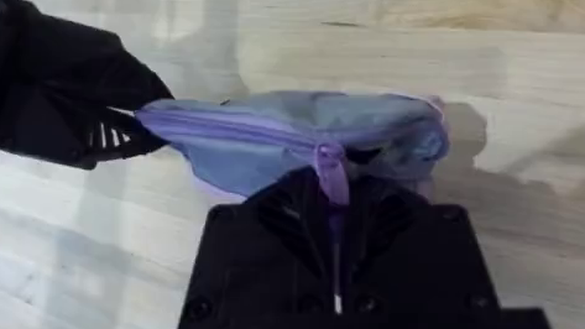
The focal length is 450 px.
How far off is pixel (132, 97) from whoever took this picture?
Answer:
31.7cm.
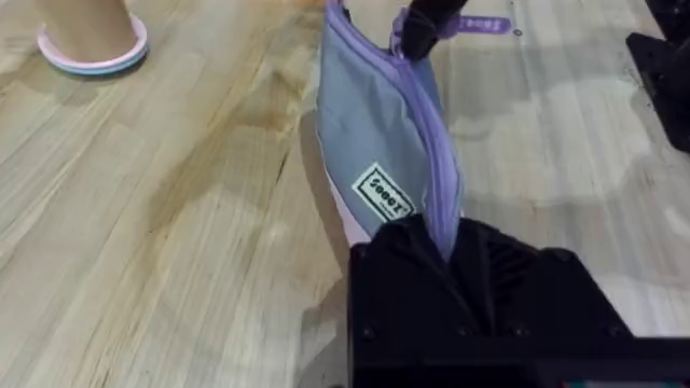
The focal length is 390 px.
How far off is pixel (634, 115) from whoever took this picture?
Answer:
43.0cm.
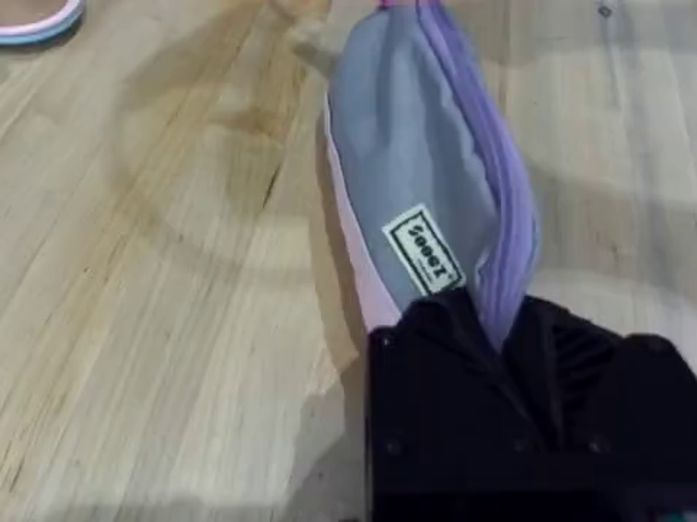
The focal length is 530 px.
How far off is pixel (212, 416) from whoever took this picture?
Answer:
22.9cm.
